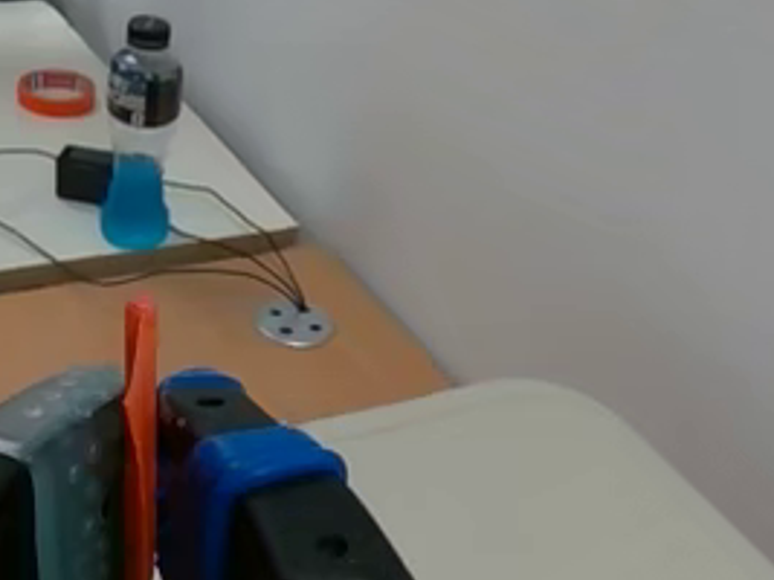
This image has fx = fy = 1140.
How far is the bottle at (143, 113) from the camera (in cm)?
112.0
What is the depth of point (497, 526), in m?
0.590
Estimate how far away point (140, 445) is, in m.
0.119
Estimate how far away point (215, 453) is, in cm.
10.5
